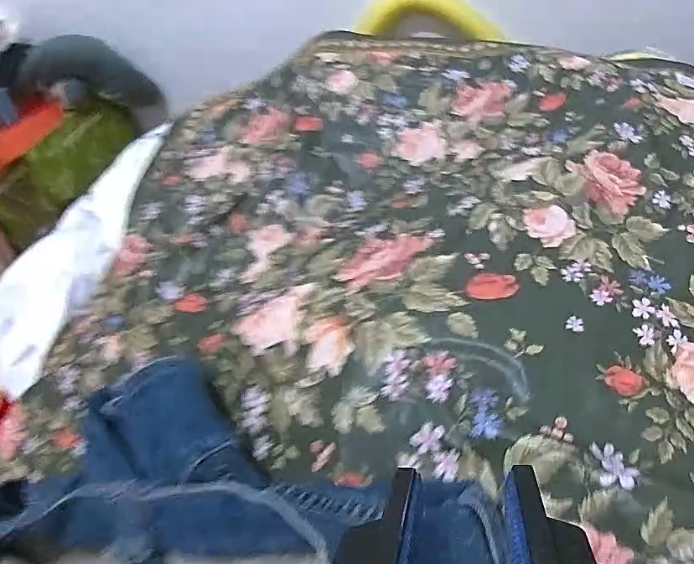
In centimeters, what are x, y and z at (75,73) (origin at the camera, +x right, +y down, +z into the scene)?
(-86.7, -65.1, 134.5)

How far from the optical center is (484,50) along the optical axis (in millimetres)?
557

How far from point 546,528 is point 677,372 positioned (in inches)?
7.71

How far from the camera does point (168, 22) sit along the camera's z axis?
1380mm

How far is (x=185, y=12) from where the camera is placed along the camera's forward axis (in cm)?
135.0

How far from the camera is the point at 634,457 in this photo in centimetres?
19.3

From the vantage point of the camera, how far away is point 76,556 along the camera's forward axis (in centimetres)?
29.9

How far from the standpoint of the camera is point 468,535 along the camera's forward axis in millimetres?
178

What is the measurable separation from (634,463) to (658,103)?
1.129 ft

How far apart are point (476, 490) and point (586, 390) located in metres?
0.079

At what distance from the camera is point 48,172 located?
4.394ft

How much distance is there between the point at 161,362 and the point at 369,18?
1.190 m

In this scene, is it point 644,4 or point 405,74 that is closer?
point 405,74

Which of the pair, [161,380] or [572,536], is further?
[161,380]

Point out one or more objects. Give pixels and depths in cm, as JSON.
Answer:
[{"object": "denim garment", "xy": [140, 452], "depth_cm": 32.7}, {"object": "floral bedspread", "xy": [458, 218], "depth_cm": 32.9}]

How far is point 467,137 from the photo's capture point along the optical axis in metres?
0.487

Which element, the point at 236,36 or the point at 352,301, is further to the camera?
the point at 236,36

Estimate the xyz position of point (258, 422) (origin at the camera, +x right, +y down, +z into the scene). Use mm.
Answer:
(-55, 82, 298)
